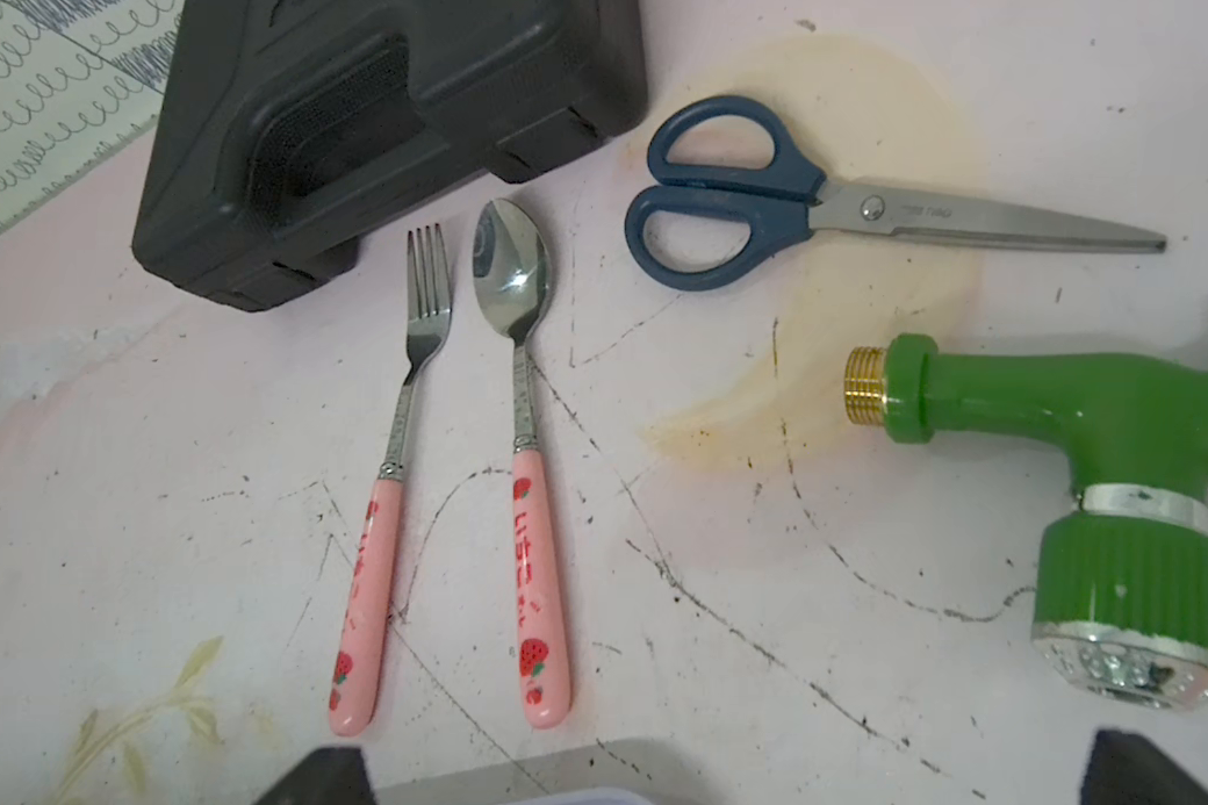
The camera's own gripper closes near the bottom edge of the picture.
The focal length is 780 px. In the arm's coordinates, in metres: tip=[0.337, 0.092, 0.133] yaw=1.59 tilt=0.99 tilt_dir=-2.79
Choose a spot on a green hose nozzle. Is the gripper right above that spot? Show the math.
Green hose nozzle: at (1121, 475)
Where the gripper would land: (935, 764)
Error right in the image ≈ 0.052 m
Error up in the image ≈ 0.053 m
Image right, in the arm's axes = (cos(yaw), sin(yaw)) = (cos(1.59), sin(1.59)) = (-0.019, 1.000)
Image up, in the arm's axes = (-sin(yaw), cos(yaw)) = (-1.000, -0.019)
Move = error right × image right + error up × image up = 0.052 × (-0.019, 1.000) + 0.053 × (-1.000, -0.019) = (-0.054, 0.051) m
Goal = tip + move = (0.337, 0.092) + (-0.054, 0.051) = (0.283, 0.143) m
Distance to move = √((-0.054)² + 0.051²) = 0.074 m
Lined up (within 0.02 m)? 0.074 ≥ 0.02, so no
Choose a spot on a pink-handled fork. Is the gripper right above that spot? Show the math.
Pink-handled fork: at (386, 502)
Where the gripper would land: (935, 764)
Error right in the image ≈ -0.194 m
Error up in the image ≈ 0.079 m
Image right, in the arm's axes = (cos(yaw), sin(yaw)) = (cos(1.59), sin(1.59)) = (-0.019, 1.000)
Image up, in the arm's axes = (-sin(yaw), cos(yaw)) = (-1.000, -0.019)
Move = error right × image right + error up × image up = -0.194 × (-0.019, 1.000) + 0.079 × (-1.000, -0.019) = (-0.075, -0.196) m
Goal = tip + move = (0.337, 0.092) + (-0.075, -0.196) = (0.262, -0.104) m
Distance to move = √((-0.075)² + (-0.196)²) = 0.210 m
Lined up (within 0.02 m)? 0.210 ≥ 0.02, so no
